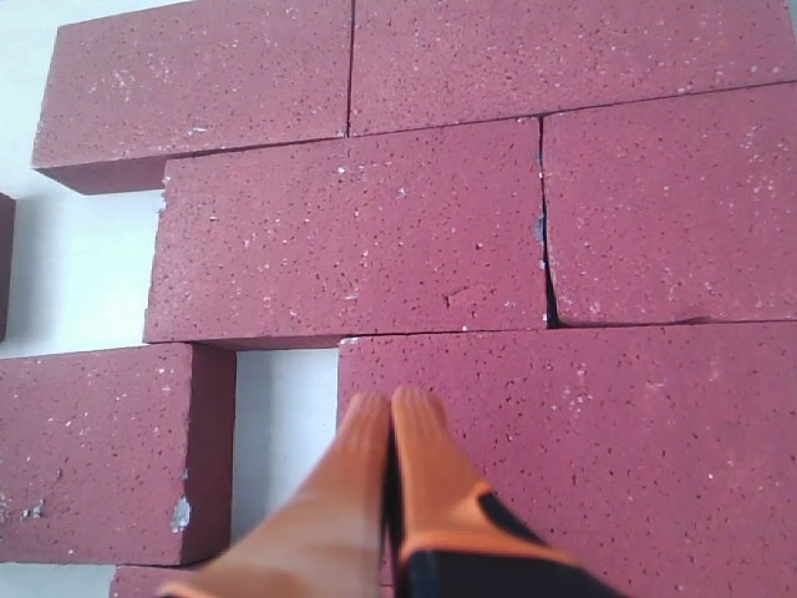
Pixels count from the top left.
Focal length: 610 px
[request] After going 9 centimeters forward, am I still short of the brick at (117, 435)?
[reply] yes
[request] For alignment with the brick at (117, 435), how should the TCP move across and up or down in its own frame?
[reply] 15.9 centimeters to the left and 14.2 centimeters down
